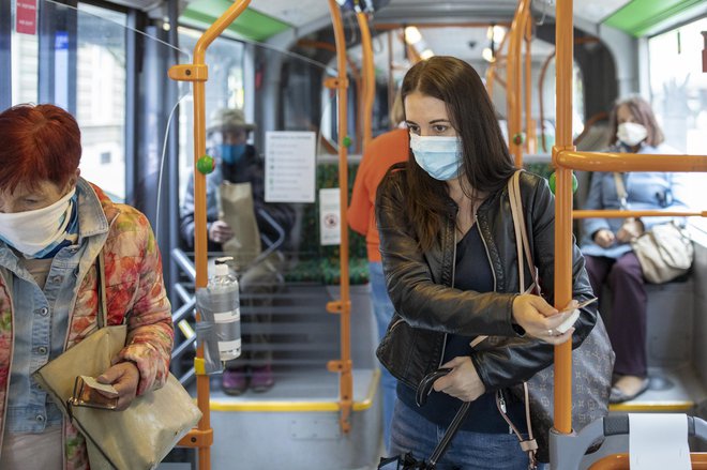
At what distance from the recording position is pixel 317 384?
4.42 metres

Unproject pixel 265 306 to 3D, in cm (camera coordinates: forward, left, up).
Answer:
(448, 44, -36)

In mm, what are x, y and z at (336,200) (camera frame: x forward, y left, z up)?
(4270, 80, 164)

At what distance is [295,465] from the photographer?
13.6ft

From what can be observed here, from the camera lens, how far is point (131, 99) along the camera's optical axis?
278cm

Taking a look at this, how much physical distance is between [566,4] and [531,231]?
0.45 meters

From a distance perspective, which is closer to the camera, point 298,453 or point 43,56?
point 43,56

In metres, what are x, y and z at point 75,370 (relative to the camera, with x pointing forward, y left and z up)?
(1.72, 0.54, -0.26)

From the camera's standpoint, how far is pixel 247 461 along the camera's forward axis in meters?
4.13

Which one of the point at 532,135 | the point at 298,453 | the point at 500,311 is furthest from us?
the point at 532,135

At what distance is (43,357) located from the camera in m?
1.75

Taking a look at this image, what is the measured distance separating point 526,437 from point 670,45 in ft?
11.6

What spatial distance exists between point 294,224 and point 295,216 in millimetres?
38

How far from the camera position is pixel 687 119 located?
15.8 feet

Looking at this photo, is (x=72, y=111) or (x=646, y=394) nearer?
(x=72, y=111)

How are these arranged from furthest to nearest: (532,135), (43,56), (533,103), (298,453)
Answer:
(533,103) > (532,135) > (298,453) > (43,56)

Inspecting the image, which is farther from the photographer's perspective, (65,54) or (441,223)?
(65,54)

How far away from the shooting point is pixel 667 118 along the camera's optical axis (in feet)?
17.5

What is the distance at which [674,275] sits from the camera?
4531 millimetres

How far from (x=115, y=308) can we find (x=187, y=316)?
2.23m

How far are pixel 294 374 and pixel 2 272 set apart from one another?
114 inches

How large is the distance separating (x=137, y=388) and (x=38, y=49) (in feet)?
3.43

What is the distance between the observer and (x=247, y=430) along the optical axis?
4156 millimetres
